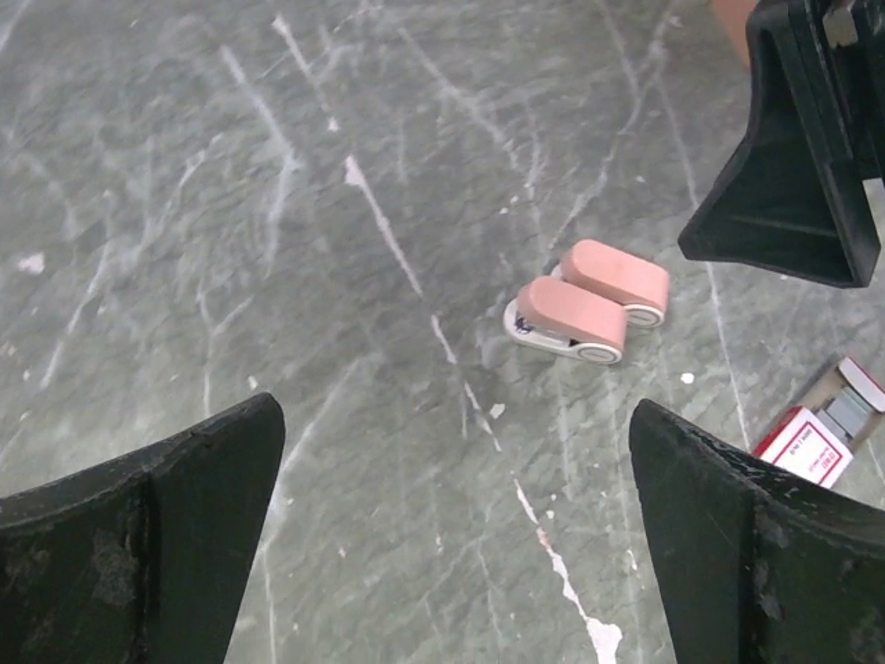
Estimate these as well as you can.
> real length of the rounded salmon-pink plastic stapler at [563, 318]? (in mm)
Estimated 62 mm.
